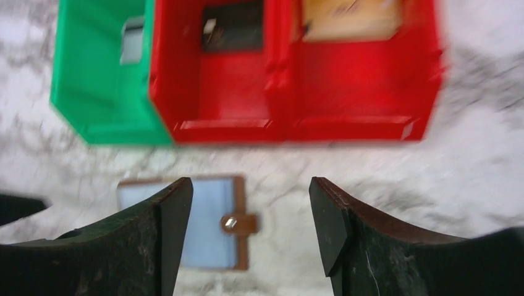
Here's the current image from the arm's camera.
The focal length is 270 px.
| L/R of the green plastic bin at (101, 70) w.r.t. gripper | Left. |
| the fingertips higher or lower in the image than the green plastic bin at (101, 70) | Lower. |
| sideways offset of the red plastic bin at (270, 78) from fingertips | Right 0.5 inches. |
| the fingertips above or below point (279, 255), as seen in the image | Above. |
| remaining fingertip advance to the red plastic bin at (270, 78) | 4.0 inches. |
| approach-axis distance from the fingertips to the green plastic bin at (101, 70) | 8.5 inches. |
